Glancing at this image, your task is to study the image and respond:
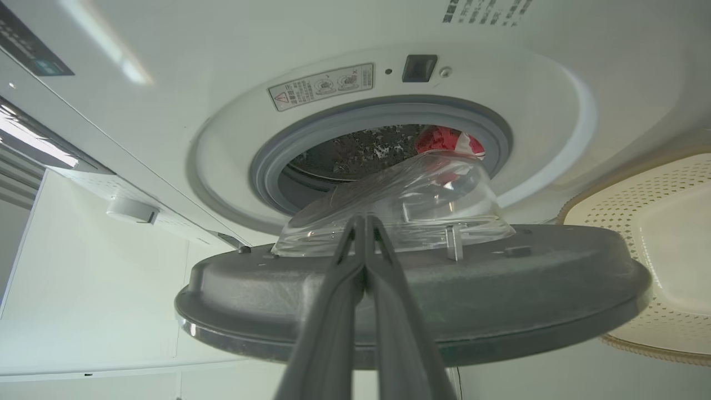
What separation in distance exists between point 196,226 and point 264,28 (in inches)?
14.18

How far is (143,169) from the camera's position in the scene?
248mm

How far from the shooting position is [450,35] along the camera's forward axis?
15.2 centimetres

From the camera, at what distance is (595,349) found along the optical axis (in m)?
0.52

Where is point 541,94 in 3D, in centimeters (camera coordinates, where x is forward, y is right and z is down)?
(20.4, 14.3, -9.8)

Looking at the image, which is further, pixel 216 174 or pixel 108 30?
pixel 216 174

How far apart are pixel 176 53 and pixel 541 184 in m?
0.40

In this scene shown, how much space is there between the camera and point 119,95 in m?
0.16

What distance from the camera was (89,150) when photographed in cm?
21.3

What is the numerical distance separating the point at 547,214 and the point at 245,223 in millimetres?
479

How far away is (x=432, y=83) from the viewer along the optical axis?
0.613ft

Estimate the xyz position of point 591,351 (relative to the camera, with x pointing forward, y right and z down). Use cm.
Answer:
(53.4, 48.2, 26.4)

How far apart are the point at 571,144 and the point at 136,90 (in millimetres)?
369

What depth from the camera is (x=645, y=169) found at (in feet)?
0.98

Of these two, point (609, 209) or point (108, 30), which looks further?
point (609, 209)

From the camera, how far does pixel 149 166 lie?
24.2 cm

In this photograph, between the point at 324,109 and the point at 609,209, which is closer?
the point at 324,109
